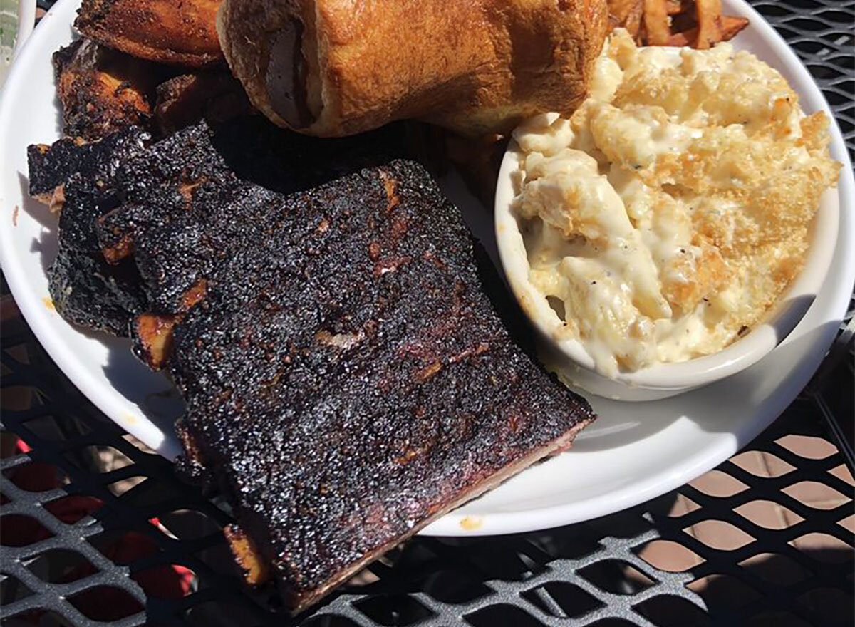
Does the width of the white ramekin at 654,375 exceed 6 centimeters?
yes
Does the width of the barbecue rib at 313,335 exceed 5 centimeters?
yes
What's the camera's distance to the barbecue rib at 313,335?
32.7 centimeters
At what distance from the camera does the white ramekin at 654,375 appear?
33.9 centimeters
